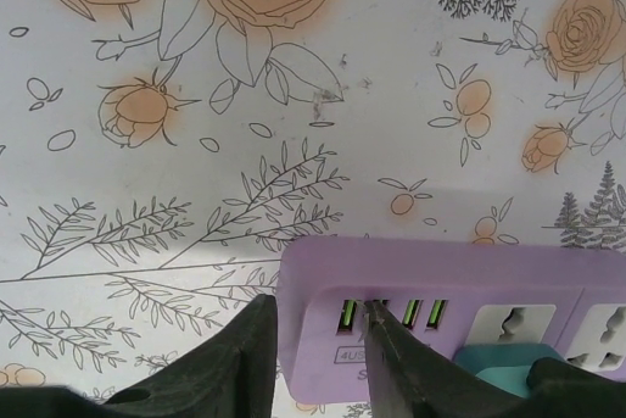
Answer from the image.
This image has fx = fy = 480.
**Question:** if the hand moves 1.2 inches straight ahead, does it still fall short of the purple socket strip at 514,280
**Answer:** no

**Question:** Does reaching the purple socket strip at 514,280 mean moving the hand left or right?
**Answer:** right

